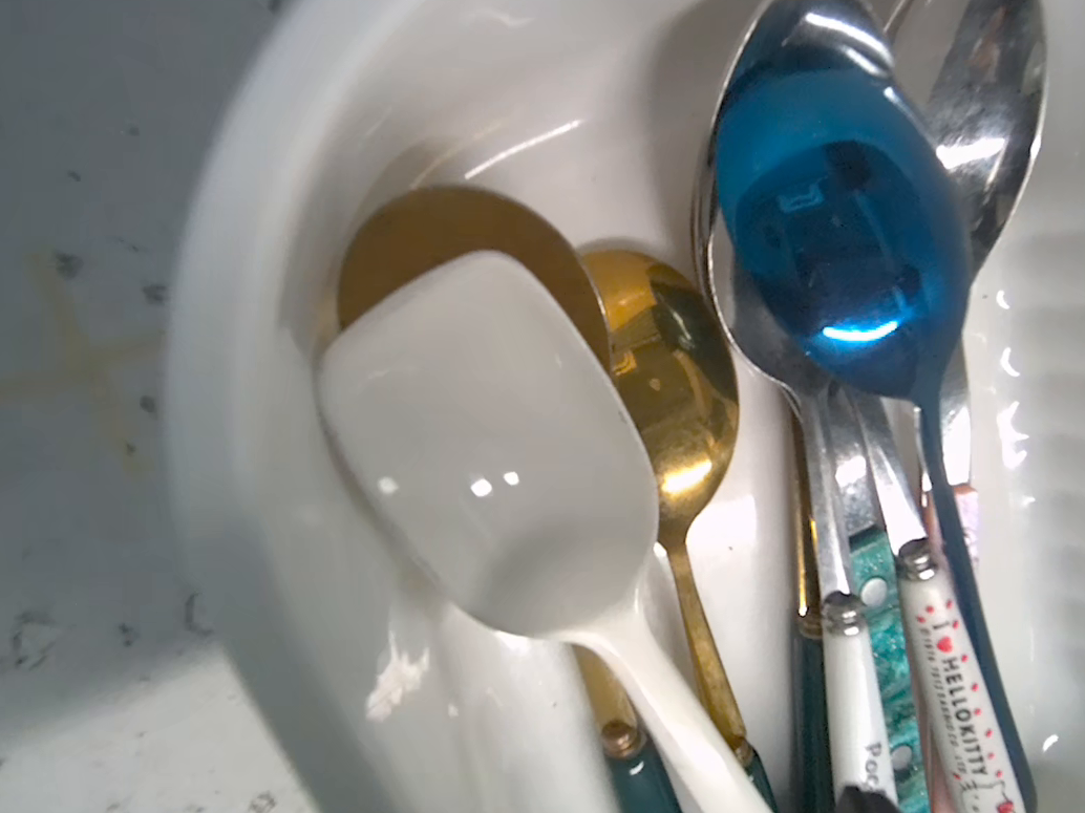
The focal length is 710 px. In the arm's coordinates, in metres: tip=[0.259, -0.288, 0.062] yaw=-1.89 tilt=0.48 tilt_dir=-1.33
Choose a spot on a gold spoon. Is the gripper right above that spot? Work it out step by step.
Gold spoon: at (673, 375)
Where the gripper would land: (580, 669)
Error right in the image ≈ 0.019 m
Error up in the image ≈ 0.045 m
Image right, in the arm's axes = (cos(yaw), sin(yaw)) = (cos(-1.89), sin(-1.89)) = (-0.314, -0.949)
Image up, in the arm's axes = (-sin(yaw), cos(yaw)) = (0.949, -0.314)
Move = error right × image right + error up × image up = 0.019 × (-0.314, -0.949) + 0.045 × (0.949, -0.314) = (0.037, -0.032) m
Goal = tip + move = (0.259, -0.288) + (0.037, -0.032) = (0.296, -0.320) m
Distance to move = √(0.037² + (-0.032)²) = 0.049 m
Lined up (within 0.02 m)? 0.049 ≥ 0.02, so no
